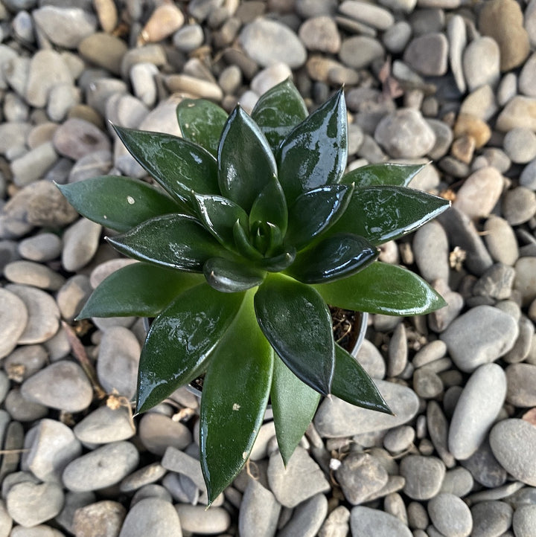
What's the rosette of leaves's width? I need it in metres. Round it. Approx. 0.14m.
How long does the pebble near (362, 418) measure from end to end? I need it in metres. Round it. Approx. 0.05m.
The pebble near (362, 418) — how wide is it in reality? I need it in metres. Round it. Approx. 0.02m.
Measure the tan pebble near (161, 24) for me, longest side. I need it in metres. Round it. Approx. 0.03m.
